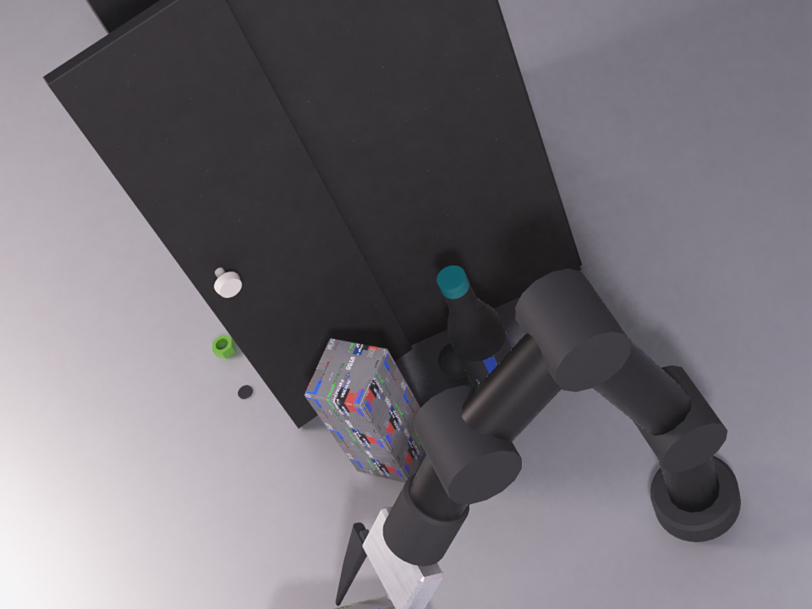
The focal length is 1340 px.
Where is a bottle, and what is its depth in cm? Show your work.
Pixel: (472, 326)
Edges: (447, 334), (495, 310)
Size in the image = sqrt((495 - 447)^2 + (334 - 310)^2) = 54 px
True size: about 5.7 cm
Distance from the camera = focal length * true size / size in the image = 1340 * 5.7 / 54 = 141.4 cm
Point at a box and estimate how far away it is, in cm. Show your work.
Pixel: (367, 408)
Edges: (332, 434), (406, 383)
Size in the image = sqrt((406 - 332)^2 + (434 - 383)^2) = 90 px
True size: about 9.8 cm
Distance from the camera = focal length * true size / size in the image = 1340 * 9.8 / 90 = 145.9 cm
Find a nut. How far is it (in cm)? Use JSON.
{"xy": [220, 343], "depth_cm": 170.1}
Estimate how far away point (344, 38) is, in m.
1.242
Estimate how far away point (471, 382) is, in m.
1.497
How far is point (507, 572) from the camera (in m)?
1.421
